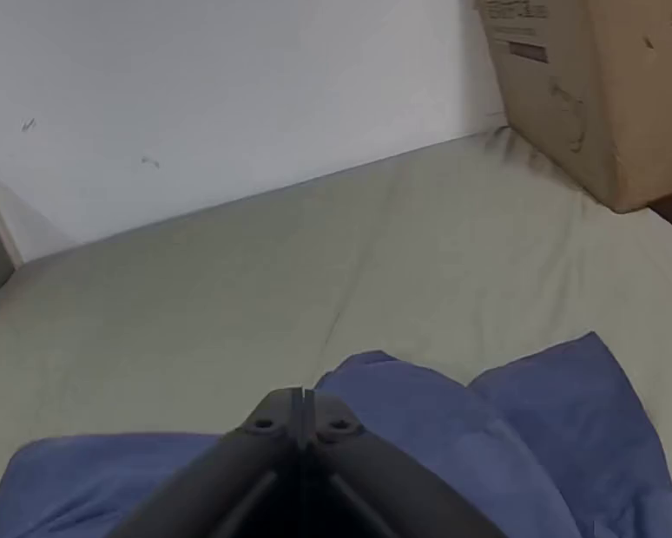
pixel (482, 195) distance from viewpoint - 83.4 cm
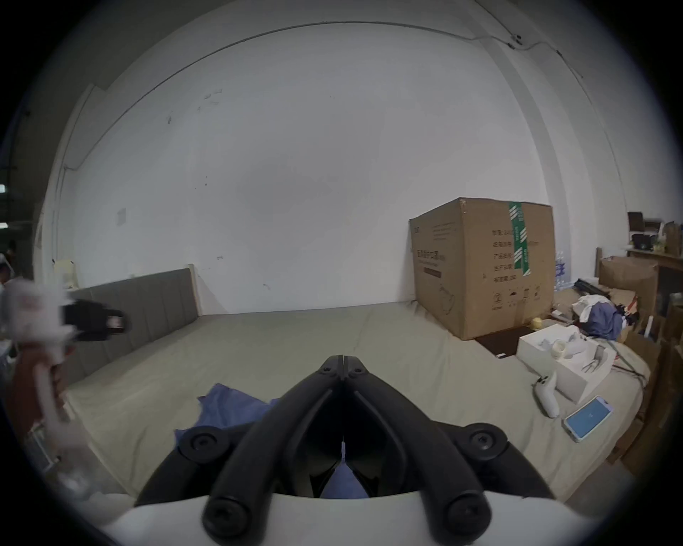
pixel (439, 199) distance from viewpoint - 114.6 cm
